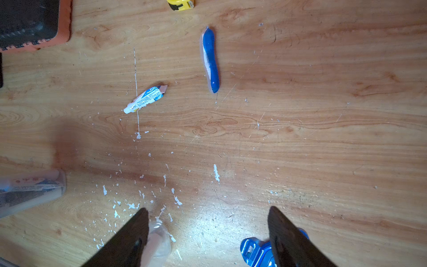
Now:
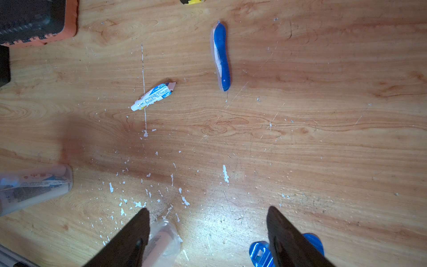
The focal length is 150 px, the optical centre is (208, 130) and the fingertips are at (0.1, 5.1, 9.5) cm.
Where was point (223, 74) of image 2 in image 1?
[212, 77]
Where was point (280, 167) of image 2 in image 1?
[267, 165]
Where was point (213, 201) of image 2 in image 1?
[205, 200]
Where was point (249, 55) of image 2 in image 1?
[236, 58]
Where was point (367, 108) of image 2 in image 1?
[346, 107]
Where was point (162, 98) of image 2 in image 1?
[154, 100]
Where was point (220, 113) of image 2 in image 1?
[211, 114]
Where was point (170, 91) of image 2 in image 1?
[162, 93]
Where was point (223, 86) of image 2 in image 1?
[213, 88]
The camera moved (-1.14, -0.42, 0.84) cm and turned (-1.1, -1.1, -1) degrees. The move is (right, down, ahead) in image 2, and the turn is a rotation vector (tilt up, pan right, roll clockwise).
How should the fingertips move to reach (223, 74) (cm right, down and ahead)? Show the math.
In image 1: (212, 77)
Lens distortion: small
Without the rotation = (212, 77) rotated by (1.1, 1.1, 1) degrees = (216, 74)
Parallax in x = 216 - 223 = -7 px, too small to triangulate
Depth by eye ≈ 24.5 cm
Right of the camera ≈ 2.3 cm
Down from the camera ≈ -8.4 cm
Offset = (right, down, depth) - fingertips = (2.3, -8.4, 24.5) - (0.1, 5.1, 9.5) = (2.2, -13.5, 15.0) cm
Between the fingers? no
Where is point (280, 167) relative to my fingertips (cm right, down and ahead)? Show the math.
In image 1: (267, 165)
Lens distortion: small, but non-square pixels can throw off triangulation
Depth by eye ≈ 22.8 cm
Right of the camera ≈ 10.9 cm
Down from the camera ≈ 5.3 cm
Offset = (right, down, depth) - fingertips = (10.9, 5.3, 22.8) - (0.1, 5.1, 9.5) = (10.8, 0.2, 13.3) cm
Between the fingers? no
